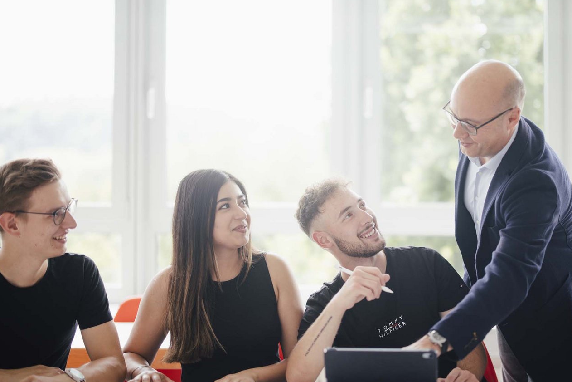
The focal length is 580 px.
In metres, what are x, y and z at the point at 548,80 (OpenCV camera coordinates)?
(1.45, -0.61, 3.25)

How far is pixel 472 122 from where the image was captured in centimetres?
185

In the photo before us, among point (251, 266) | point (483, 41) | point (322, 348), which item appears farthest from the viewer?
point (483, 41)

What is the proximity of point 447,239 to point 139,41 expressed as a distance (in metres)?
2.09

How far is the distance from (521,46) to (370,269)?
214 centimetres

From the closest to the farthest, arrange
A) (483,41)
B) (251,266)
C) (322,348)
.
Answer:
(322,348) < (251,266) < (483,41)

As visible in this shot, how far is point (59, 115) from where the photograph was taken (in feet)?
11.0

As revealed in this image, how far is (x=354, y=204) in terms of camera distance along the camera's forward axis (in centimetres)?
205

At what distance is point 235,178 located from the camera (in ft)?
6.88

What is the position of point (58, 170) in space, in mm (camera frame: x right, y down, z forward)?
(-737, -65, 1854)

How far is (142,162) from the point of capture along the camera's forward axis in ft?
10.8

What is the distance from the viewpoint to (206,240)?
6.53ft

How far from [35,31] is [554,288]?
9.91 feet

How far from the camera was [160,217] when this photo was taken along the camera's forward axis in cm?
331

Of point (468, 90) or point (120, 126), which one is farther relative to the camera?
point (120, 126)

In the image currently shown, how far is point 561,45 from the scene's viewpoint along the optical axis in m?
3.24

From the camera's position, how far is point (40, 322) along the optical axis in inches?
70.5

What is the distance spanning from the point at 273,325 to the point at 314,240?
34cm

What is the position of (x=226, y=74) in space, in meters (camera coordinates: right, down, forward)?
(-0.34, -0.68, 3.36)

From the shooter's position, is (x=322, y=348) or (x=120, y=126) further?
(x=120, y=126)

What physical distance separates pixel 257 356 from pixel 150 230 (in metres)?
1.58

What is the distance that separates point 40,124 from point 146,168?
684 millimetres

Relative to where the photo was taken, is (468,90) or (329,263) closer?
(468,90)
